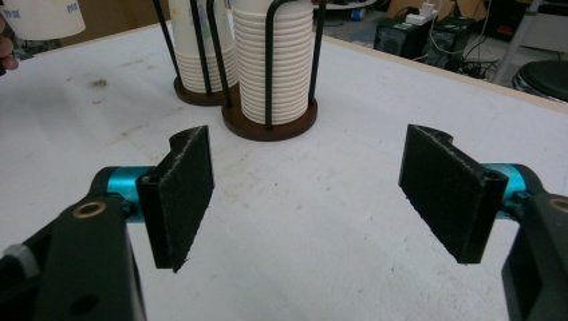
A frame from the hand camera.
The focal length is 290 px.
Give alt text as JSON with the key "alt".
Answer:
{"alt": "An open gripper over a white table with stacks of paper cups in wire holders"}
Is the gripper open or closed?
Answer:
Open
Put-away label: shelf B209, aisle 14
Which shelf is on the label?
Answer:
The label says shelf B209.
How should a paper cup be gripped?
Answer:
Gently, to avoid crushing it
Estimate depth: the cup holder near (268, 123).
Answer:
The cup holder near (268, 123) sits about 0.288 meters away.
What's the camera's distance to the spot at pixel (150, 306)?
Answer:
0.175 meters, roughly.
